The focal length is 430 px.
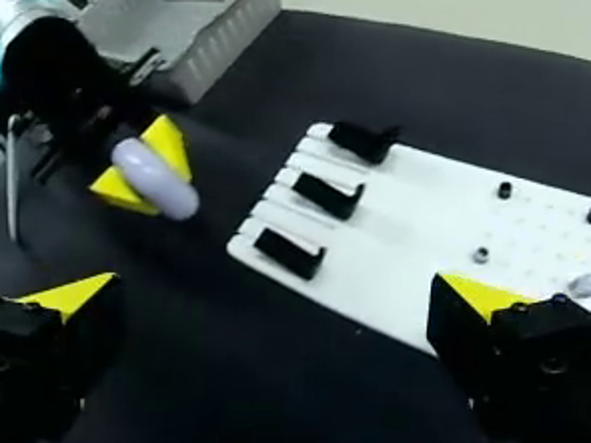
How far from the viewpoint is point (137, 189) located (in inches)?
8.49

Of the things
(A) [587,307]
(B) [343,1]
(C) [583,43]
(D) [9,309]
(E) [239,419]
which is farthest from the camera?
(B) [343,1]

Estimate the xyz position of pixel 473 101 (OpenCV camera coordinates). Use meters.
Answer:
(0.176, -0.112, 0.379)

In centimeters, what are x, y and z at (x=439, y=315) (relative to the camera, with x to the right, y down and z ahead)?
(3.7, 2.6, 10.5)

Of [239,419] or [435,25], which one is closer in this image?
[239,419]

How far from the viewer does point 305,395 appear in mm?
294

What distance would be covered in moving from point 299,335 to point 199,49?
13.74 inches

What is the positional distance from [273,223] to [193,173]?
0.123 metres

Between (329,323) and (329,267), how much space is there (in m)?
0.046

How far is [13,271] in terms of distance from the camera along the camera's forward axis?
0.444m

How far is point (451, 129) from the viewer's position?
0.371 meters

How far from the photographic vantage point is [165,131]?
9.84 inches

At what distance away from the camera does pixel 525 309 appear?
7.9 cm

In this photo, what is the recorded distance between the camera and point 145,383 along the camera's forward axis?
0.332 meters

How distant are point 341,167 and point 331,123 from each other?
0.205 ft

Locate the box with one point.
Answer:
[187, 19]

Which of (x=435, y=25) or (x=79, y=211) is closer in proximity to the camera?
(x=79, y=211)

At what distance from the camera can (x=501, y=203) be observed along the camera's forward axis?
0.314 meters
